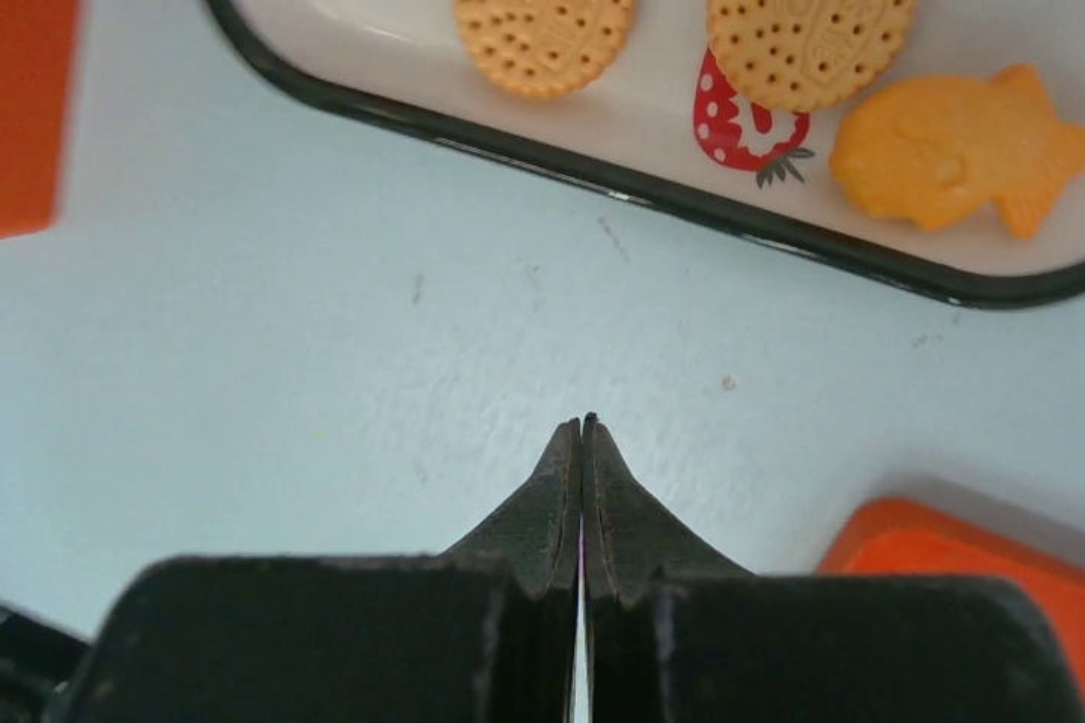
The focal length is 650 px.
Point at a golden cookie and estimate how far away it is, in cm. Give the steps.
Location: (544, 44)
Opposite edges: (466, 49), (621, 49)
Span in the image = 621 − 466 = 155 px
Real span ≈ 4.2 cm
Depth = focal length × real span ÷ span in the image = 650 × 4.2 ÷ 155 = 17.6 cm
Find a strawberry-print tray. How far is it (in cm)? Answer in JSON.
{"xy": [656, 136], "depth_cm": 18.1}
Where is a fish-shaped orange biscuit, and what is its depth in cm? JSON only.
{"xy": [953, 143], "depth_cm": 15.9}
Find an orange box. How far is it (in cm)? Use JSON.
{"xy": [8, 36], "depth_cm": 18.6}
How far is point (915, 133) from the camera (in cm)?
15.8
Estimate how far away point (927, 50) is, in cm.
16.1
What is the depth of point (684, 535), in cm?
8.6
